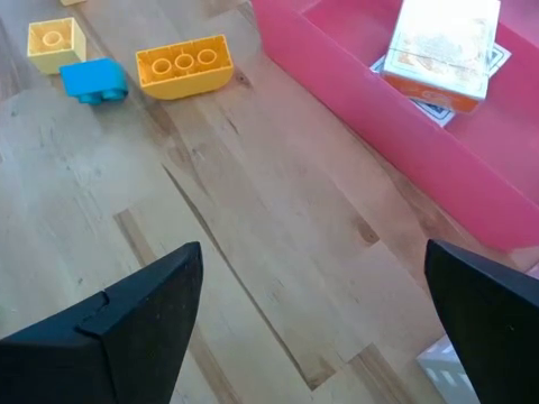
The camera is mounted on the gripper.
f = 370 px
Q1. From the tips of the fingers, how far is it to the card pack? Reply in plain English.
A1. Close to 19.4 cm.

